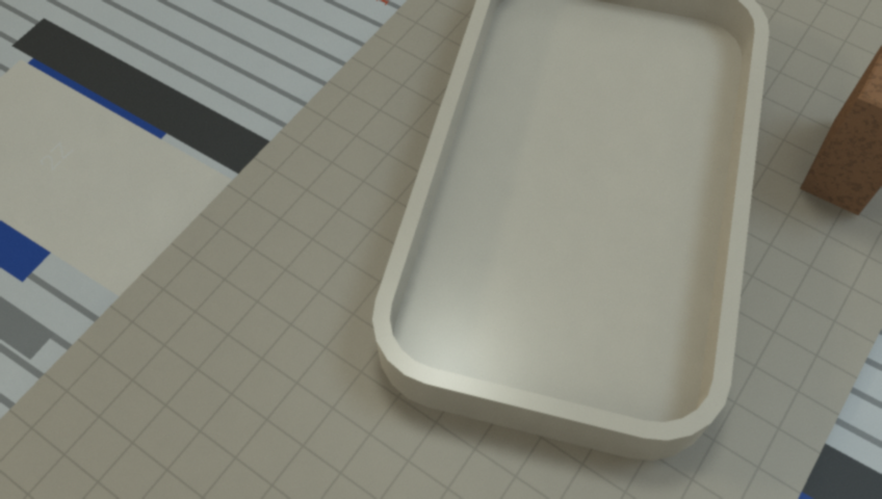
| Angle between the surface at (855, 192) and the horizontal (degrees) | 90 degrees |
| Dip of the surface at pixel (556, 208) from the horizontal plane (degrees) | 0 degrees |
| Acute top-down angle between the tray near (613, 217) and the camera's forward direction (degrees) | 16 degrees |
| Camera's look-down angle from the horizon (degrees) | 61 degrees |
